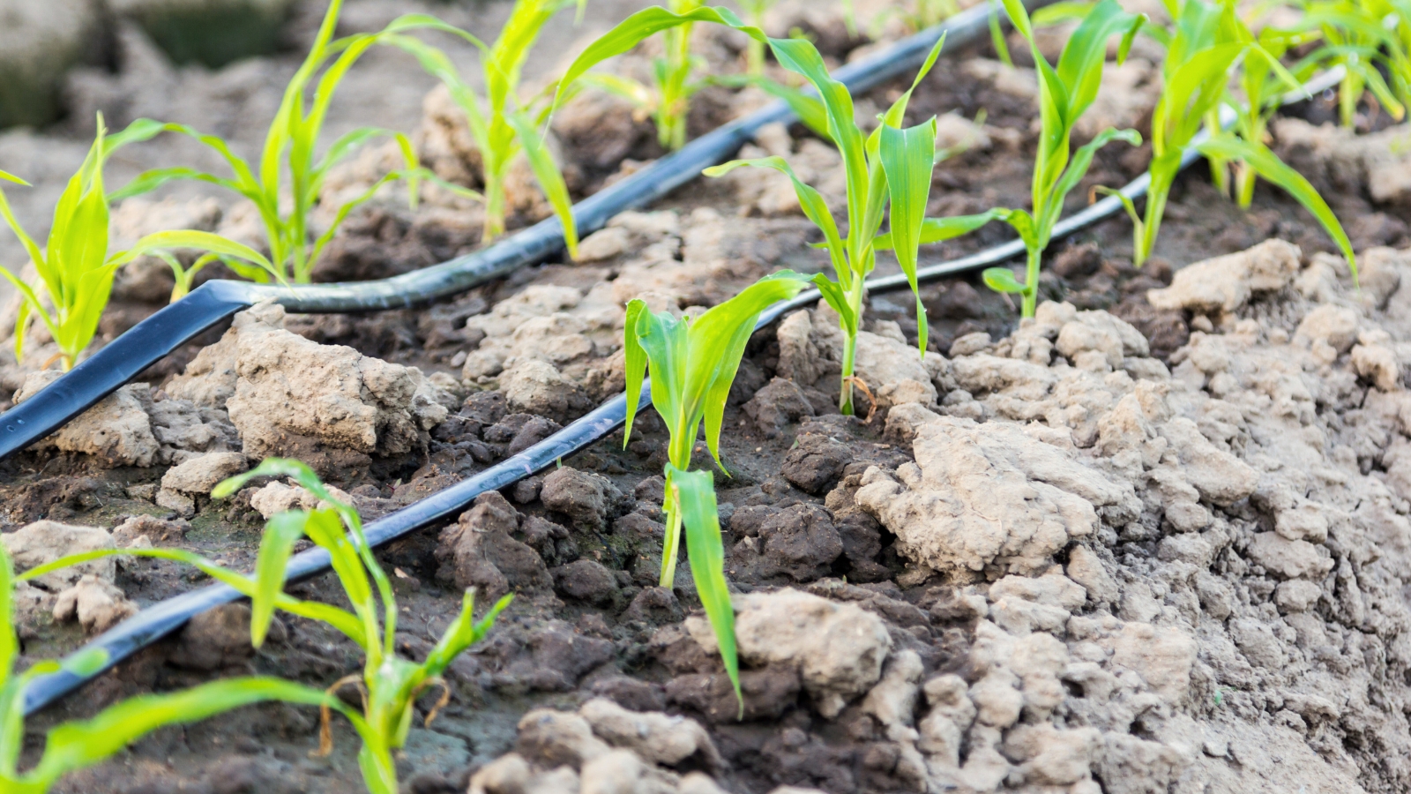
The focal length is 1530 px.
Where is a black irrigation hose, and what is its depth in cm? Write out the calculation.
Pixel: (524, 460)
Edge pixels: (30, 688), (1333, 75)
Span in pixels = sqrt((1333 - 30)^2 + (688 - 75)^2) = 1440 px
Actual span: about 77.9 cm
Distance = focal length * actual span / span in pixels = 1530 * 77.9 / 1440 = 82.8 cm
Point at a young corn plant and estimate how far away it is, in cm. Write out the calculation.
Pixel: (861, 160)
Edge pixels: (658, 7), (924, 347)
Span in pixels = sqrt((924 - 658)^2 + (347 - 7)^2) = 432 px
Actual span: about 25.1 cm
Distance = focal length * actual span / span in pixels = 1530 * 25.1 / 432 = 88.9 cm
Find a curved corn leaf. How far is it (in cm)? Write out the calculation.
Pixel: (220, 577)
Edge pixels: (20, 573), (362, 625)
Span in pixels = sqrt((362 - 20)^2 + (625 - 573)^2) = 346 px
Actual span: about 15.4 cm
Distance = focal length * actual span / span in pixels = 1530 * 15.4 / 346 = 68.1 cm
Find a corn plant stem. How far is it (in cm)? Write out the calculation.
Pixel: (669, 502)
Edge pixels: (667, 588), (682, 427)
Span in pixels = sqrt((682 - 667)^2 + (588 - 427)^2) = 162 px
Actual span: about 8.5 cm
Distance = focal length * actual span / span in pixels = 1530 * 8.5 / 162 = 80.3 cm
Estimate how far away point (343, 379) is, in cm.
87.4
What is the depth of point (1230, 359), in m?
1.04
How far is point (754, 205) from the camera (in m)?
1.20
